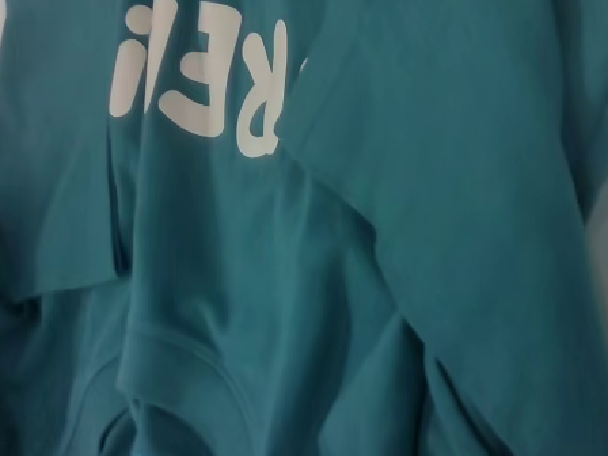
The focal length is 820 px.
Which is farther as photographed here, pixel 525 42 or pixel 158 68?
pixel 158 68

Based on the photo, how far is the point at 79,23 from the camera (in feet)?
1.392

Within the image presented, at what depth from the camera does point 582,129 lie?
0.689 ft

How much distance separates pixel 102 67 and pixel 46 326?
0.433 feet

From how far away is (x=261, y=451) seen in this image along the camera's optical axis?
0.287 metres

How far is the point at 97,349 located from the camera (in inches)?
15.24

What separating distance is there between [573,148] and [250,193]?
13.8cm

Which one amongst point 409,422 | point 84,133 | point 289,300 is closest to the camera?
point 409,422

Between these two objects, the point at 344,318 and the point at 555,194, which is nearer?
the point at 555,194

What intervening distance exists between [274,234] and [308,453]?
7.9 cm

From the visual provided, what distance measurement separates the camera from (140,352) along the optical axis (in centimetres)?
33.3

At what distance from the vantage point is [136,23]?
0.378 m

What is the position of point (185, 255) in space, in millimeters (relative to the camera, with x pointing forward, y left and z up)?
(334, 48, -11)

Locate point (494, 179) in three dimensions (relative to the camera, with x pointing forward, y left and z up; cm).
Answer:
(22.3, -5.2, 1.3)

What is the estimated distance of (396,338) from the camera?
0.247 metres

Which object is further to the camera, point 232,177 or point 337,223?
point 232,177

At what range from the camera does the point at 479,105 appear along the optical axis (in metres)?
0.230

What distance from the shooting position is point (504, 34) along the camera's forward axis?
0.227 metres

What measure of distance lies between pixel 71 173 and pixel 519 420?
274 millimetres

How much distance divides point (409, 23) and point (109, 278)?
0.192 m

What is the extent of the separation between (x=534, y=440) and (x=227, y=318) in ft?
0.461

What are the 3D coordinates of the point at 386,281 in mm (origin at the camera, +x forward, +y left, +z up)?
(252, -25, -17)

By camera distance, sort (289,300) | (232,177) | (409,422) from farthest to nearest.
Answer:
(232,177), (289,300), (409,422)
